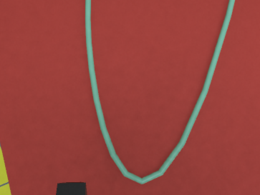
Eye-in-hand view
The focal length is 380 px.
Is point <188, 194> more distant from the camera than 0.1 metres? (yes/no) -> Yes
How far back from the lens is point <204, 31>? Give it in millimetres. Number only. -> 251
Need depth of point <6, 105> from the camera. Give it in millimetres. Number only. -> 240
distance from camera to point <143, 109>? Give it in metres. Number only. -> 0.241
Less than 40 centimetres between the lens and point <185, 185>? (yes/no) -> Yes
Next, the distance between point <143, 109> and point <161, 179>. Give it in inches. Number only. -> 1.7
